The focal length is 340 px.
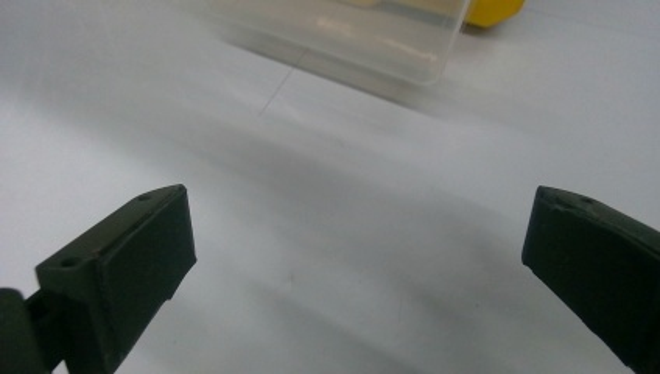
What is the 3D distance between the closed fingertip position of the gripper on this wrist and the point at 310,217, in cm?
2.7

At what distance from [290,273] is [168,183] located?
65 mm

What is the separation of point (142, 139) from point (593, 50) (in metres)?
0.23

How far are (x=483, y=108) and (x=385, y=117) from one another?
4.7 centimetres

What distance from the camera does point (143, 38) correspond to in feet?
0.61

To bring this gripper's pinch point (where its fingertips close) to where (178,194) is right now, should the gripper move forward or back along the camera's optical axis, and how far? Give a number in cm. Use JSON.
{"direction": "back", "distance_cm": 3.1}

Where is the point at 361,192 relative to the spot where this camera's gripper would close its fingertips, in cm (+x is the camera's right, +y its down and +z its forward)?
(0.4, -0.4, 2.6)

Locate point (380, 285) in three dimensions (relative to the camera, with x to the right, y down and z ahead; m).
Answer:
(0.018, 0.035, 0.120)

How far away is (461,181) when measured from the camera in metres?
0.14

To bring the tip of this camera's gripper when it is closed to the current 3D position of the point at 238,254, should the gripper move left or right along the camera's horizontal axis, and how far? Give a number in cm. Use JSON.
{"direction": "left", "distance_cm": 4.3}

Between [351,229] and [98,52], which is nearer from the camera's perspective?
[351,229]

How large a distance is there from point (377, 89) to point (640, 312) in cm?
13.0

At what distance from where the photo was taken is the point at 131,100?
0.16 metres

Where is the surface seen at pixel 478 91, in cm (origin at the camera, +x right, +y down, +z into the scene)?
(7.3, -4.7, 16.5)

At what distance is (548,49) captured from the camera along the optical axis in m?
0.18

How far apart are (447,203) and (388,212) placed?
0.02 m

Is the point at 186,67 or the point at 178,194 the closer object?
the point at 178,194

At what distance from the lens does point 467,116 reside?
0.16 metres

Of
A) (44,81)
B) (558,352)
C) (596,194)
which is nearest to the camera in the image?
(558,352)

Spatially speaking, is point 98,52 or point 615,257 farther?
point 98,52

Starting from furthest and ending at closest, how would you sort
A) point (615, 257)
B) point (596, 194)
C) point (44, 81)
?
point (44, 81) → point (596, 194) → point (615, 257)

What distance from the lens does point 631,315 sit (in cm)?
6.4

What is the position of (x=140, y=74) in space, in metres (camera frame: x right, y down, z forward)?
(-0.097, -0.058, 0.173)

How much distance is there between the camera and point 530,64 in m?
0.17

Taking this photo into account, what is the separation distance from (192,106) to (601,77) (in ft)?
0.67

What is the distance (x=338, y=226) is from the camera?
132 millimetres

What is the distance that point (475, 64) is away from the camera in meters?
0.17
